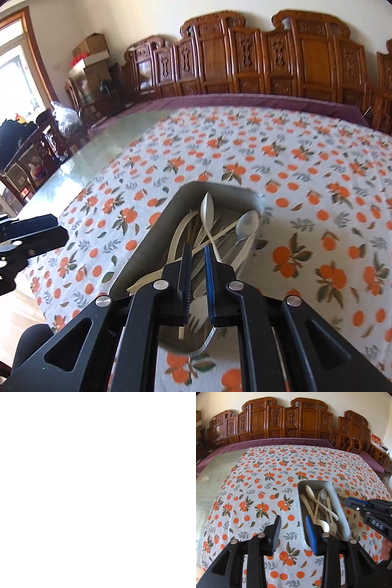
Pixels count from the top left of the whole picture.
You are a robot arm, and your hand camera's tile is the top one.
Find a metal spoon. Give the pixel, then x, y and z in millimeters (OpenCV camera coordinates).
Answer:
(247, 224), at (70, 39, 243)

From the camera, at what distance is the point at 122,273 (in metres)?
0.186

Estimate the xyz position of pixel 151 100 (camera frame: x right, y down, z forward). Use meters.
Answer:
(-0.422, -0.906, 1.553)

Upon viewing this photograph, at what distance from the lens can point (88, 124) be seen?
1.453m

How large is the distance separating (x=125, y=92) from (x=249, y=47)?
133.6cm

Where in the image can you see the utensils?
(210,233)

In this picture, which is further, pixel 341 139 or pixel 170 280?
pixel 341 139

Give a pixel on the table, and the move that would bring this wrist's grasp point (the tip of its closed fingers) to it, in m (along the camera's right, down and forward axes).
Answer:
(102, 142), offset (-0.397, -0.273, 0.567)

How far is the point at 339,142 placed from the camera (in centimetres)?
35.4

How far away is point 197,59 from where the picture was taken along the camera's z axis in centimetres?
113.2

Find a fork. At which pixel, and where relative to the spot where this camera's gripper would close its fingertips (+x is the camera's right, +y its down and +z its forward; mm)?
(199, 321), offset (1, 91, 37)

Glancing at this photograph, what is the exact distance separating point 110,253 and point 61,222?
0.709ft

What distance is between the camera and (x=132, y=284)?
0.647 feet

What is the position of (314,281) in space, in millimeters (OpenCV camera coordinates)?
(145, 103, 175)

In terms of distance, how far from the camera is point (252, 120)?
507mm

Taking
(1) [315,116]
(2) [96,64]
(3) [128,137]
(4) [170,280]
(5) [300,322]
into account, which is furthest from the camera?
(2) [96,64]

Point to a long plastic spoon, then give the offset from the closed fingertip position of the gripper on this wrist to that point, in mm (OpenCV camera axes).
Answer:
(208, 208), offset (14, -25, 124)

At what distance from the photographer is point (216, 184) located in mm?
258

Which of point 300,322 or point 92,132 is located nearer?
point 300,322

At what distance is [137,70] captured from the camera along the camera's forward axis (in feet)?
4.734

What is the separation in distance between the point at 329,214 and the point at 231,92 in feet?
3.939

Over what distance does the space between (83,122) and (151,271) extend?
1.737 m
